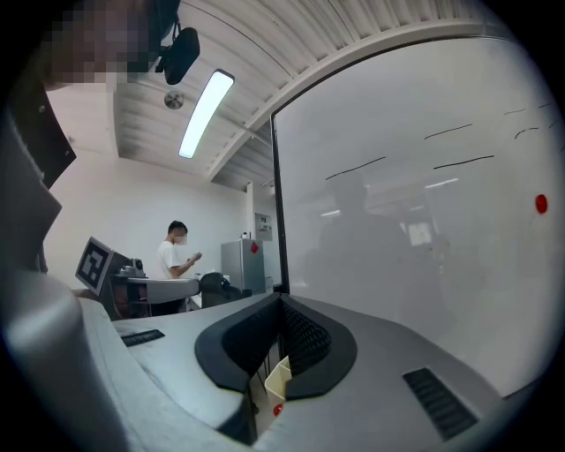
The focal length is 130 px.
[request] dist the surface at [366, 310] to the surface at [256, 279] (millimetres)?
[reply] About 2399 mm.
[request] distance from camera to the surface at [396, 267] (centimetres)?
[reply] About 17 cm.
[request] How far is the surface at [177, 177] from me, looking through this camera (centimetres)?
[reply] About 224 cm.
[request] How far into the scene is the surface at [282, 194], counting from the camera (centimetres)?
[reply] About 36 cm.
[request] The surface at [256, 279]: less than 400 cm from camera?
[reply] Yep.
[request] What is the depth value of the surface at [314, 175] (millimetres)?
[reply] About 298 mm.
